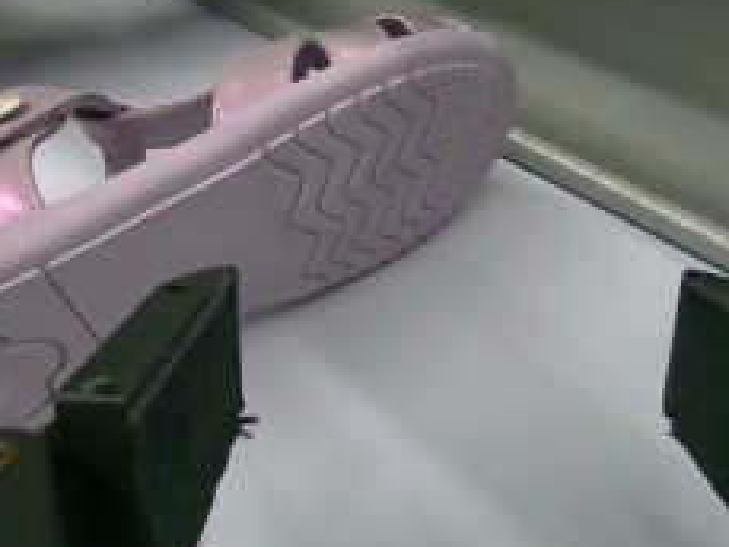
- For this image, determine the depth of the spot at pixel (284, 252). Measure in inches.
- Approx. 7 inches.
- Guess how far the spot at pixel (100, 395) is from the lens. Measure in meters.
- Approx. 0.07 meters.
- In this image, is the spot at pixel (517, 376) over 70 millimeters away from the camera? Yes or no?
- Yes.
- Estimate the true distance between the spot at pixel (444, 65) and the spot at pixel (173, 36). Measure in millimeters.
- Approx. 184 millimeters.
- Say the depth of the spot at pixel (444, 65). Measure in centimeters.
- Approx. 16 centimeters.
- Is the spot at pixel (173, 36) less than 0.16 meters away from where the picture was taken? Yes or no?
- No.
